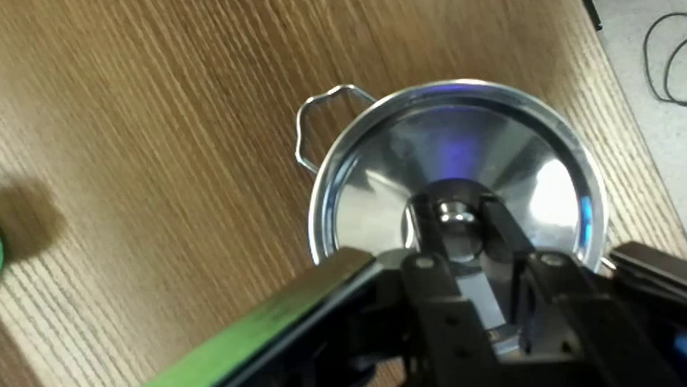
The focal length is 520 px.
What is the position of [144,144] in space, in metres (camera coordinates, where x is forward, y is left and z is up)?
(0.231, 0.085, 0.021)

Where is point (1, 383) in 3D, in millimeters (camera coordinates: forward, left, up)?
(260, 161, -90)

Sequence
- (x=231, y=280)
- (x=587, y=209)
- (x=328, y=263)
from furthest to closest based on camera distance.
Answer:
(x=231, y=280) > (x=587, y=209) > (x=328, y=263)

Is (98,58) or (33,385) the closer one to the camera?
(98,58)

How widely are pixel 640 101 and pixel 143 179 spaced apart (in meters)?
0.962

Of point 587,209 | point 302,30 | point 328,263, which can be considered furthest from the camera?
point 302,30

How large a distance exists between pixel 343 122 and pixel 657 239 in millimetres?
145

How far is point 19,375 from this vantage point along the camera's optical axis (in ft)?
0.846

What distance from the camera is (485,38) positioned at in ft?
0.694

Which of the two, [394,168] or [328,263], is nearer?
[328,263]

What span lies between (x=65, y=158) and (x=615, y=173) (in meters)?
0.236

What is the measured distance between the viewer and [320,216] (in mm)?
192

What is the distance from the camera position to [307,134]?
22.4 cm

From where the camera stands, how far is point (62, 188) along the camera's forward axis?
0.238m

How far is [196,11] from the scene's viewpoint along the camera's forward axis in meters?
0.220

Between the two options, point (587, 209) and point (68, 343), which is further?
point (68, 343)

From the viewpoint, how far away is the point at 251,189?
23.0cm

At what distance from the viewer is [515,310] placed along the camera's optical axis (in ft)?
0.439

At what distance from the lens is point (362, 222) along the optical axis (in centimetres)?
19.3

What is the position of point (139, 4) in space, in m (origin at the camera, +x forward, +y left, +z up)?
(0.221, 0.084, 0.078)

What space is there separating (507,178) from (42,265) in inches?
8.14

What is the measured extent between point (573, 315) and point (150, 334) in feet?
0.662

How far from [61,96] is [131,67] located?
0.033 m
